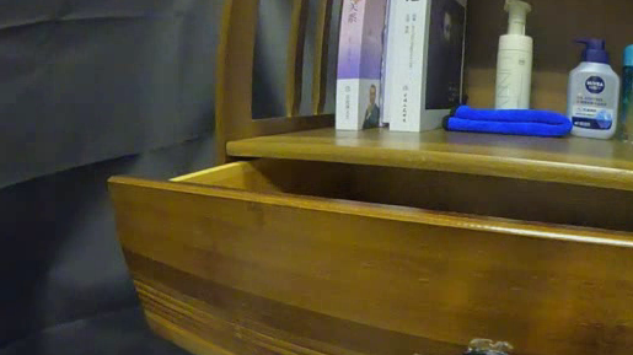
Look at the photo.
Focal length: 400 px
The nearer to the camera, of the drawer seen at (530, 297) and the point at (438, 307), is the drawer seen at (530, 297).
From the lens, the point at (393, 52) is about sixteen inches away.
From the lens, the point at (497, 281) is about five inches away.
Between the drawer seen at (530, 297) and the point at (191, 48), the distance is thirty-seven inches.
